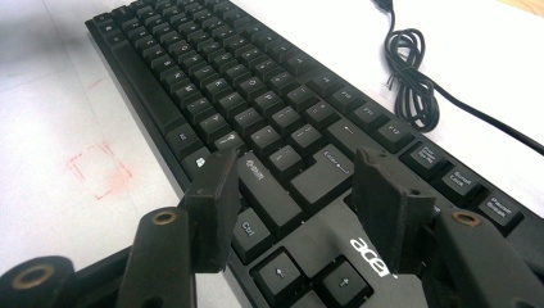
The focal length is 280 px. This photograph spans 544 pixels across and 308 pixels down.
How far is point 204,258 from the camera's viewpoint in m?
0.08

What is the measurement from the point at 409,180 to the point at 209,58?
0.18 m

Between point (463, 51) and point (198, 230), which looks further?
point (463, 51)

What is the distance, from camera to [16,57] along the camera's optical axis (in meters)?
0.26

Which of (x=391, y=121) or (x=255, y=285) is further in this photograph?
(x=391, y=121)

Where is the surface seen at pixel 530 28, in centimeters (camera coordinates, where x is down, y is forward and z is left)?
(-11.7, 26.0, -24.2)

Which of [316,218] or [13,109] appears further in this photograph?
[13,109]

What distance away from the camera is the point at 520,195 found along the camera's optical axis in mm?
157

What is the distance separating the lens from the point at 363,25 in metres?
0.27

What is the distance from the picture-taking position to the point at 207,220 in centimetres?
7.3

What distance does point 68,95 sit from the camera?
0.738 ft

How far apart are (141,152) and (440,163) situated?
0.590ft

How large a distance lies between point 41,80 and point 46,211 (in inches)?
5.51

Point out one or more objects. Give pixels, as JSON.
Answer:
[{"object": "cable coil", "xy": [411, 77]}]

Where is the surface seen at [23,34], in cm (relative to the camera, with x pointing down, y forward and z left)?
(-12.3, 28.6, 25.5)

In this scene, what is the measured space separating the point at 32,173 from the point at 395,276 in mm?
220

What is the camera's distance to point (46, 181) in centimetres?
17.5

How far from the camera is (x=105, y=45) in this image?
0.24 m
